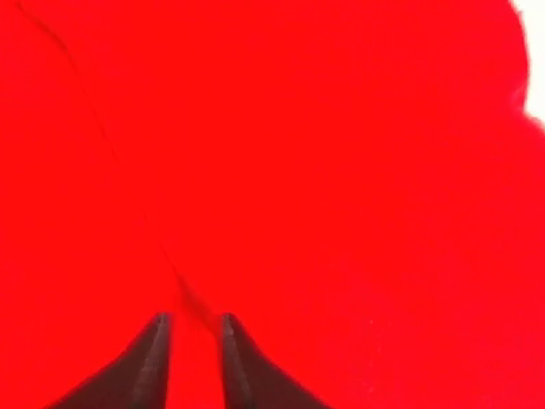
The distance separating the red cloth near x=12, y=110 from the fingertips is 8 cm.
